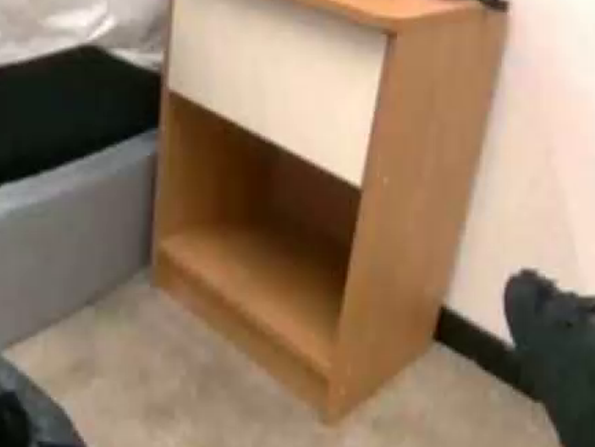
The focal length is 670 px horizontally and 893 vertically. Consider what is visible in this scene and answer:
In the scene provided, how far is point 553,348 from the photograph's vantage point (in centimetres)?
11.8

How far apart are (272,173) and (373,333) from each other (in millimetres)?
408

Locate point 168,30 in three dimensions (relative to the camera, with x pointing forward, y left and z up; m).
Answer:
(1.029, 0.199, 0.220)

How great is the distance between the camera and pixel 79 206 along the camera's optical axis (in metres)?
0.985

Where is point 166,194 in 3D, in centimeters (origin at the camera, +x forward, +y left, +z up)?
(109.8, 21.7, 3.6)

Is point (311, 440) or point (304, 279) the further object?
point (304, 279)

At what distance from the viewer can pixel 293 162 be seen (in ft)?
4.262

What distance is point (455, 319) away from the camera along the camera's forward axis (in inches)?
45.90

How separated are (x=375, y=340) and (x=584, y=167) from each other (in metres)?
0.343

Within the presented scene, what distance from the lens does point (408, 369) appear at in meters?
1.103

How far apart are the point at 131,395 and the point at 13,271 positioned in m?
0.215

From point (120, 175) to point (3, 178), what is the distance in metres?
0.193

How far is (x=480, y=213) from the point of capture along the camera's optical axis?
113.2cm

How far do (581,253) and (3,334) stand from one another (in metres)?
0.842

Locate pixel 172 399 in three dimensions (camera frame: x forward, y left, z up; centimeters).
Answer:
(92.3, 17.6, -18.6)

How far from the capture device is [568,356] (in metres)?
0.114

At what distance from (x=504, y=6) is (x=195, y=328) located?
1.854 feet

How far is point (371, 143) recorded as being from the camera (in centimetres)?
85.5

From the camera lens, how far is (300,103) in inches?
35.69

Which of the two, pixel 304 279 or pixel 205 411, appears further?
pixel 304 279
